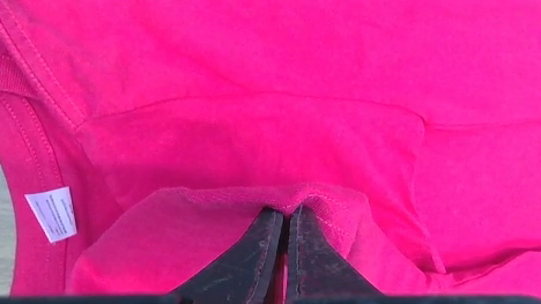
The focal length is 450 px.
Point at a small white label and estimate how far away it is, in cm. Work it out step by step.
Position in the image: (51, 206)
Opposite edges: (47, 192), (56, 240)
Apparent span = √((56 - 47)² + (240 - 192)²) = 49 px
True span ≈ 2.4 cm
Distance from the camera = focal length × true span / apparent span = 450 × 2.4 / 49 = 22.0 cm
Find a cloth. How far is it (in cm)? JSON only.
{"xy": [474, 140], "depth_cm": 32.4}
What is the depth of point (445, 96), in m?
0.311
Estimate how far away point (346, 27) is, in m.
0.288
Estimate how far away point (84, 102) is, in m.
0.231
